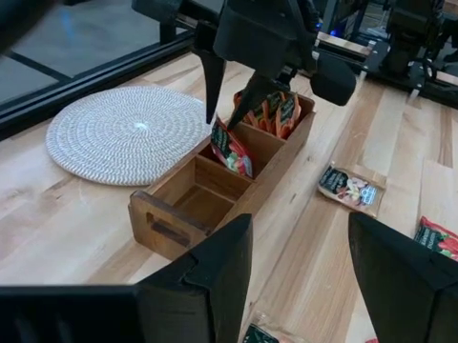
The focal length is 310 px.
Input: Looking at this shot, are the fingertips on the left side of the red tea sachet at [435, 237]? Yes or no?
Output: yes
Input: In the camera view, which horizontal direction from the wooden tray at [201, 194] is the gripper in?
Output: right
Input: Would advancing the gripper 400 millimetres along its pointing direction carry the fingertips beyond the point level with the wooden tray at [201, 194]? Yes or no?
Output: yes
